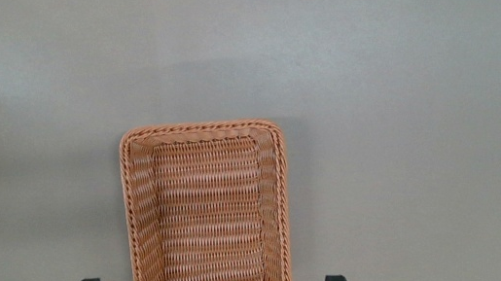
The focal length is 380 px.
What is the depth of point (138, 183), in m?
0.58
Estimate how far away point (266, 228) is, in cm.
61.8
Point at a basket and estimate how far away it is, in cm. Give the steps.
Pixel: (205, 184)
Edges: (129, 234), (287, 223)
Span in the image = sqrt((287 - 129)**2 + (234 - 223)**2) = 158 px
Physical span ~ 24.1 cm
Depth = focal length * physical span / span in the image = 380 * 24.1 / 158 = 58.0 cm
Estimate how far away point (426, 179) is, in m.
0.62
